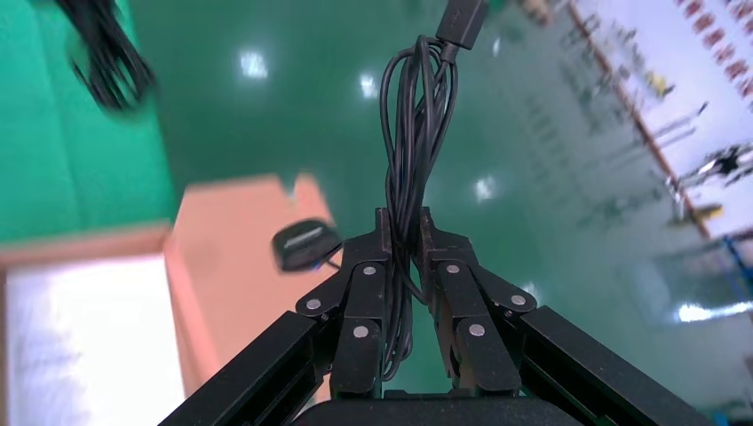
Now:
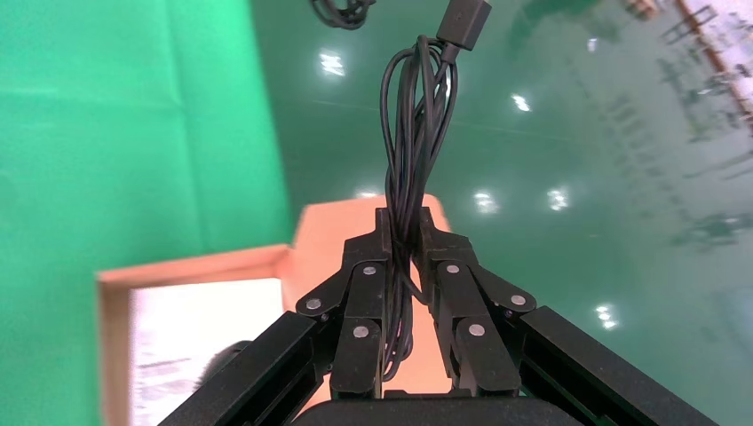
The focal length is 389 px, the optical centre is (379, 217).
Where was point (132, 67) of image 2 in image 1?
[46, 82]
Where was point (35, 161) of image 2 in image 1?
out of view
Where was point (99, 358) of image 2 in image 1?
out of view
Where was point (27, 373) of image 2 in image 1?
out of view
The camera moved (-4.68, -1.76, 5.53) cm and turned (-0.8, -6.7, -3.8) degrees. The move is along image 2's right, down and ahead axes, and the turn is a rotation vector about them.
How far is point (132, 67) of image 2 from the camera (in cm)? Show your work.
Match in image 1: (46, 82)
Lens distortion: small
Corrected for the turn = (46, 82) rotated by (0.8, 6.7, 3.8) degrees = (125, 69)
Shift in x = 125 - 132 = -7 px, too small to triangulate
Depth by eye ≈ 50.0 cm
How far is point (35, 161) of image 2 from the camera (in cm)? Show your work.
Match in image 1: out of view, so can't triangulate
Depth by eye ≈ 40.0 cm
